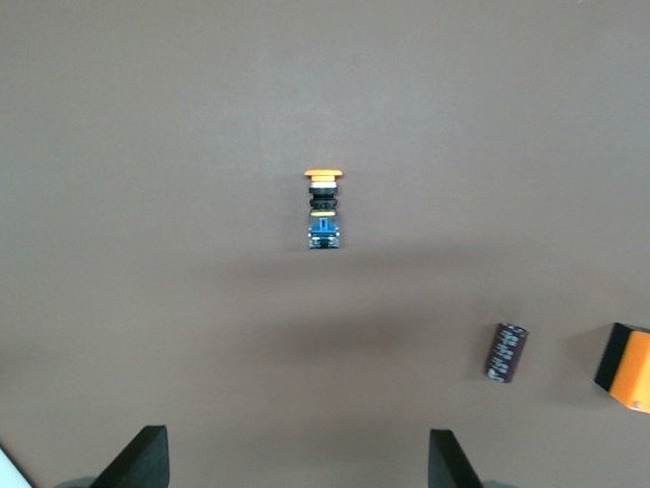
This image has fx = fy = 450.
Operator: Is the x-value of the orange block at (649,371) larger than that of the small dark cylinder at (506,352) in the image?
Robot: yes
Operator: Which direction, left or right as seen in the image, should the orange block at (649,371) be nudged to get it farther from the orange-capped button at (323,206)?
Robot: right
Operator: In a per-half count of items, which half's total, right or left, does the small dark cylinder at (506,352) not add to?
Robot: left
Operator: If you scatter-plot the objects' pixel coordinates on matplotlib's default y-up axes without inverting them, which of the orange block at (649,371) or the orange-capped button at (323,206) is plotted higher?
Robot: the orange block
